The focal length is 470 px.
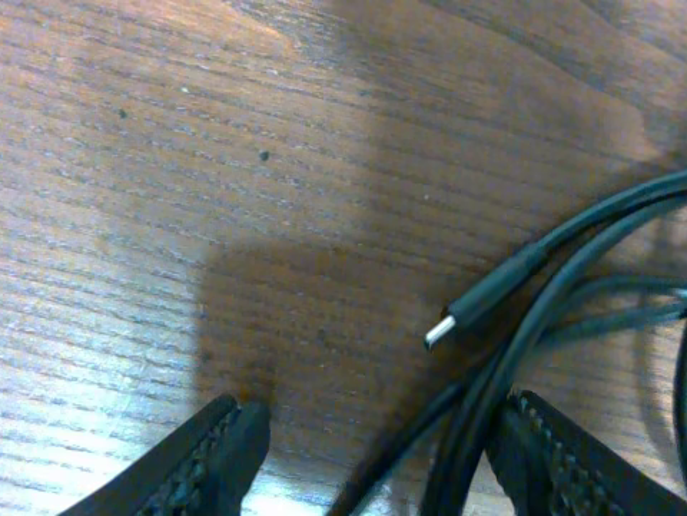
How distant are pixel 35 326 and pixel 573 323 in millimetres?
114

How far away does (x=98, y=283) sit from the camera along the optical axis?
3.80 inches

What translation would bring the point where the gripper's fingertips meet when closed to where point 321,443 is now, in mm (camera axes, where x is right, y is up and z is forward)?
(-10, -6, 5)

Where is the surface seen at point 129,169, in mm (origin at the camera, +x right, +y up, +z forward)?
(-43, 18, 96)

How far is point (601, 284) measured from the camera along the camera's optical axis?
0.331ft

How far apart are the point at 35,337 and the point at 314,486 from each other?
65 millimetres

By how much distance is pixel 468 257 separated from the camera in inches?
3.94

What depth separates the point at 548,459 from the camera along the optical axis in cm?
7.0

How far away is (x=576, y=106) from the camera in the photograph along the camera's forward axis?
0.100 m

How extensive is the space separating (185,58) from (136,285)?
47 millimetres

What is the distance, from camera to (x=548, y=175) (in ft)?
0.330

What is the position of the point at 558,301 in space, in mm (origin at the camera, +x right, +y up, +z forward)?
(47, -10, 99)

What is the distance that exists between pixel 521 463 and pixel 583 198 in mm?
59

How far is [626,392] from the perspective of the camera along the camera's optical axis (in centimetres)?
10.3

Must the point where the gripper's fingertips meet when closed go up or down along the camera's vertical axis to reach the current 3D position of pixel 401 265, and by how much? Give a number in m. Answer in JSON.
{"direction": "up", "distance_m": 0.032}

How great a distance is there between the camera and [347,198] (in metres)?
0.099

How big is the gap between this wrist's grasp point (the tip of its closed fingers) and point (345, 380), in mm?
10

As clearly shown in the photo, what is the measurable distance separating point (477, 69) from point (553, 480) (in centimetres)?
8.1

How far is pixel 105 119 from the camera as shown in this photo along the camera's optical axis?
0.096 metres

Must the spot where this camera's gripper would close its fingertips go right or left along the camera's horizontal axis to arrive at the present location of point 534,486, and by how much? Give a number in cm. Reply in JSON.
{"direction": "right", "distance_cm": 2.7}

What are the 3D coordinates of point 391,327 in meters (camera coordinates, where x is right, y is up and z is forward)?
(0.011, -0.015, 0.100)
